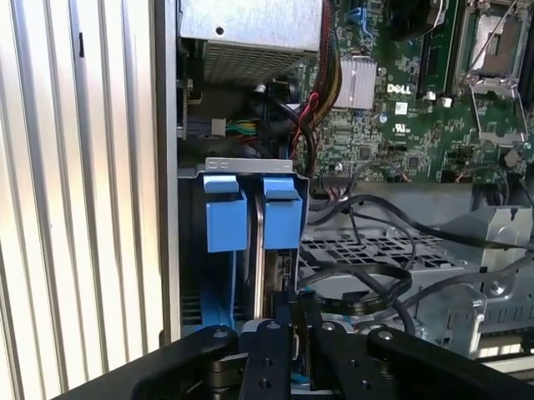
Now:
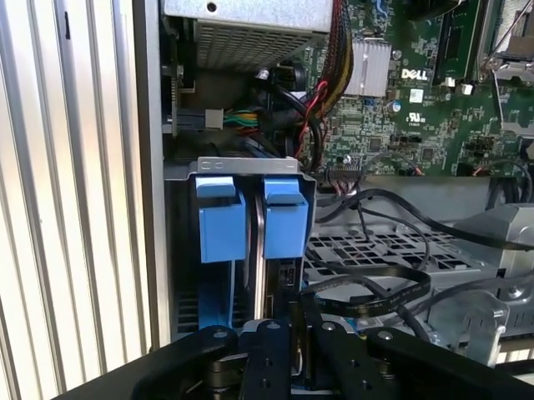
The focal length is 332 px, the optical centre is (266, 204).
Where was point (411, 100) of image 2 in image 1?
[397, 112]
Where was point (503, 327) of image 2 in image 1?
[482, 316]
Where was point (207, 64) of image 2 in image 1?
[210, 79]
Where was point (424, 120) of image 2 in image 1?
[409, 130]
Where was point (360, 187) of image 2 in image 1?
[351, 193]
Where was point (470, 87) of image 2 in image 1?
[449, 100]
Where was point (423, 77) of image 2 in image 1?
[407, 91]
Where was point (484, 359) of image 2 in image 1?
[466, 350]
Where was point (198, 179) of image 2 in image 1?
[205, 177]
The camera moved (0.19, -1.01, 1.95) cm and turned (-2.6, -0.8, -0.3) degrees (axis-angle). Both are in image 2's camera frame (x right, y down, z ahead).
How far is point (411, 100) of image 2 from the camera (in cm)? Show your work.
In image 1: (397, 112)
Lens distortion: small
Corrected for the turn = (397, 112) rotated by (2.6, 0.8, 0.3) degrees = (405, 96)
Disparity in x = 405 − 411 = -6 px, too small to triangulate
Depth by eye ≈ 29.8 cm
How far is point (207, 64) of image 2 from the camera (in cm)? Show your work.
In image 1: (210, 79)
Lens distortion: small
Corrected for the turn = (210, 79) rotated by (2.6, 0.8, 0.3) degrees = (214, 62)
Disparity in x = 214 − 207 = 7 px, too small to triangulate
Depth by eye ≈ 22.7 cm
